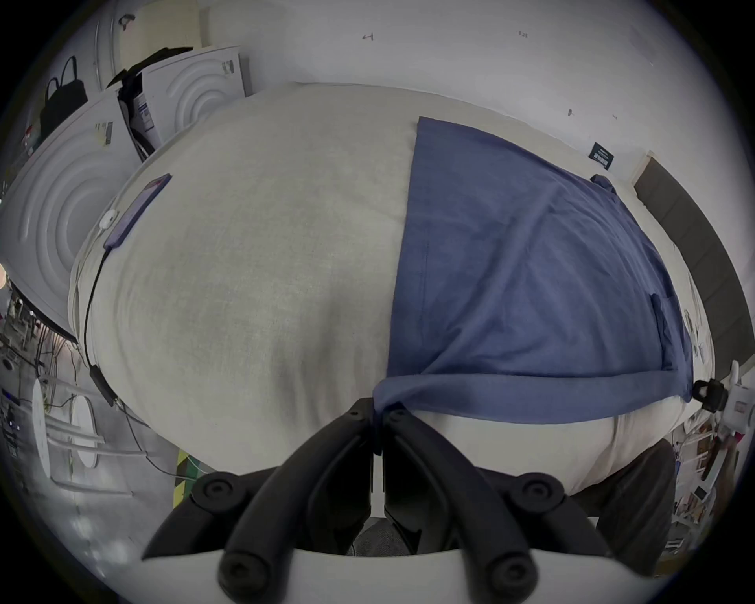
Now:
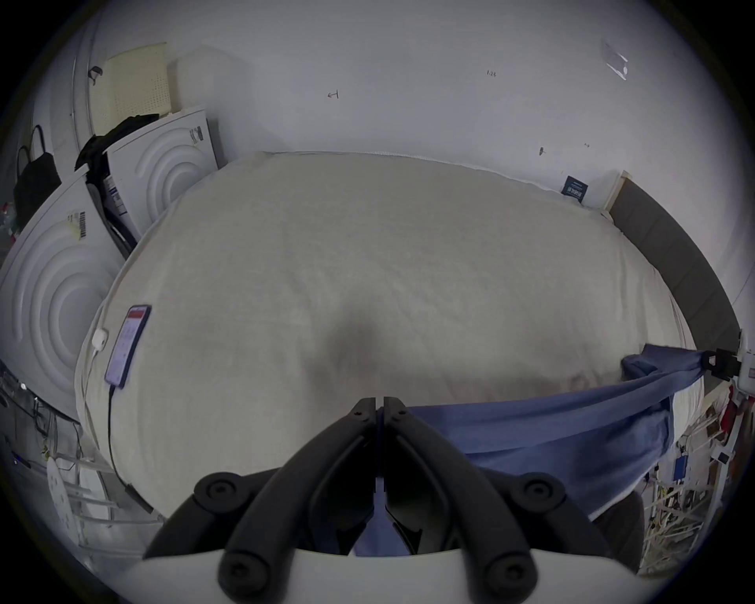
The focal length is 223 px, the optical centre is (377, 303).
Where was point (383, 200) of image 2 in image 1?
[418, 108]
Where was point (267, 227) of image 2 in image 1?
[304, 113]
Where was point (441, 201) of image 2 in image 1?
[473, 119]
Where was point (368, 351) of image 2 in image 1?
[409, 176]
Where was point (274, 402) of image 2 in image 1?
[296, 207]
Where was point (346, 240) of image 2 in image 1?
[384, 120]
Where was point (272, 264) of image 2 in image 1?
[309, 129]
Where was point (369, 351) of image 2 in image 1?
[409, 176]
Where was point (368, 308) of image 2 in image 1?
[408, 153]
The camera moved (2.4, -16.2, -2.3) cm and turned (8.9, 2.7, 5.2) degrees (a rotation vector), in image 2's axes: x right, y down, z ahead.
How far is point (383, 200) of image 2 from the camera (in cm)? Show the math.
In image 1: (418, 108)
Lens distortion: too large to triangulate
Estimated depth ≈ 48.3 cm
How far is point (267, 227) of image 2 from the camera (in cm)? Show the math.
In image 1: (304, 113)
Lens distortion: too large to triangulate
Estimated depth ≈ 40.1 cm
